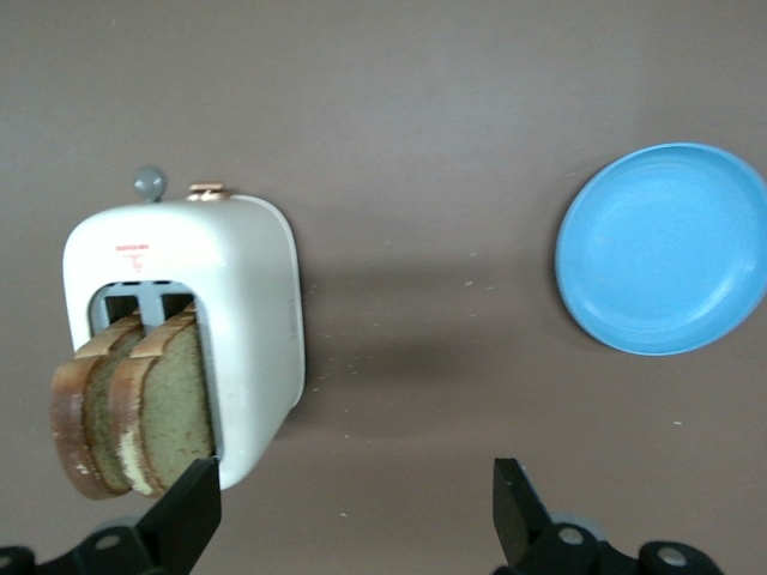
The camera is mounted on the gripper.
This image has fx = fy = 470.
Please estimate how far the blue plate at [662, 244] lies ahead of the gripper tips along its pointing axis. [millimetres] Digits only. 287
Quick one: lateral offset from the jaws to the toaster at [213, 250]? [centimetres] left: 10.6
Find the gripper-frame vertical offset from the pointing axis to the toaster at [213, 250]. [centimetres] up: 7.7
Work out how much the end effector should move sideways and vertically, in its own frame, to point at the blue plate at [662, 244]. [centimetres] right: 27.4, up: 8.3
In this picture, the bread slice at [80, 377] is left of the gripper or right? left
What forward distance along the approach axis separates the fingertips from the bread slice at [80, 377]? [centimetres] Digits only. 10.9
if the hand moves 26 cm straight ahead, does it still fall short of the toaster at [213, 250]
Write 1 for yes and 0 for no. 0
